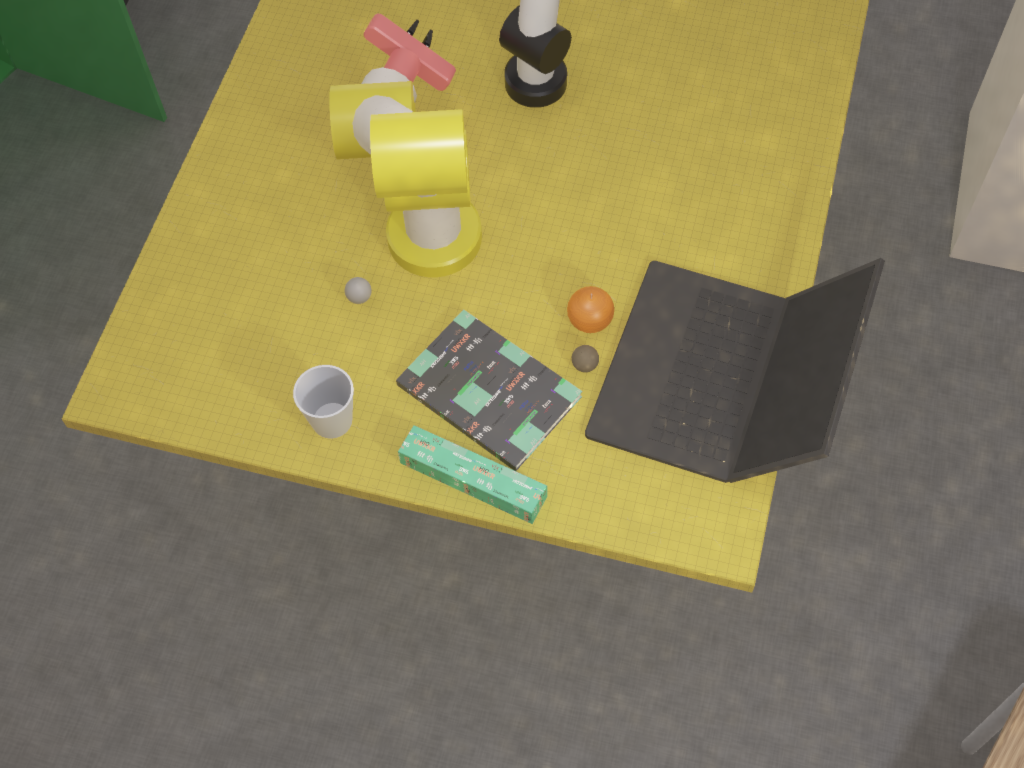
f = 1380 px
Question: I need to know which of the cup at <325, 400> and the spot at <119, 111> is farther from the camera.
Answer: the spot at <119, 111>

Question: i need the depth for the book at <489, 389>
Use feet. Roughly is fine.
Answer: 6 ft

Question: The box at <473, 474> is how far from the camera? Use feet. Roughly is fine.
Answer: 6 ft

